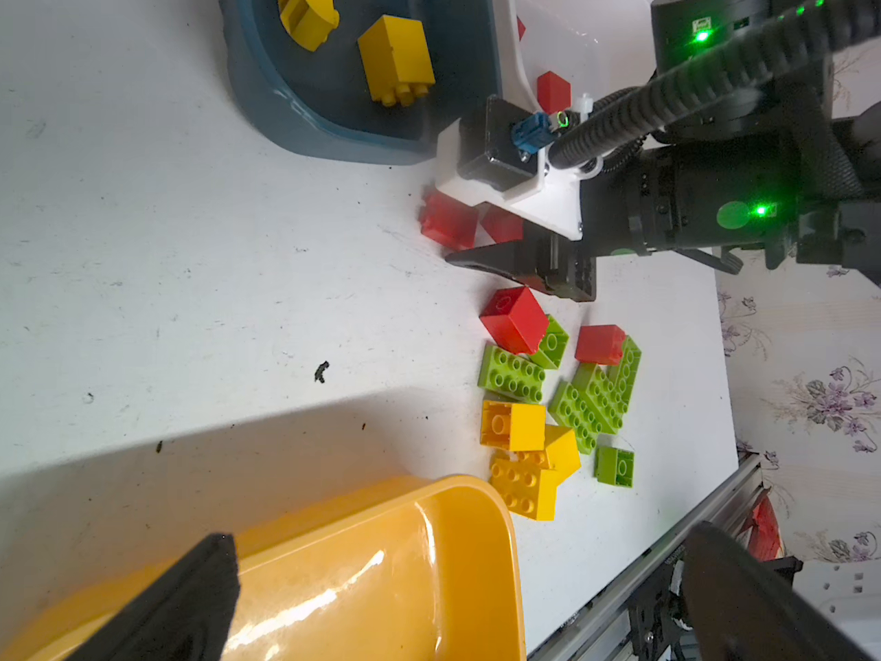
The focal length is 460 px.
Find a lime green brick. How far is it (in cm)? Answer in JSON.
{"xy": [508, 375], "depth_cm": 36.5}
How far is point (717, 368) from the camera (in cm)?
66.0
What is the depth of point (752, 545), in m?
0.589
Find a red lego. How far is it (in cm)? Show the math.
Location: (513, 318)
Opposite edges: (496, 291), (536, 352)
Size in the image = sqrt((536 - 496)**2 + (352 - 291)**2) = 73 px
Physical size ~ 5.3 cm
Depth = focal length * physical size / size in the image = 460 * 5.3 / 73 = 33.4 cm
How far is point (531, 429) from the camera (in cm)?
34.6
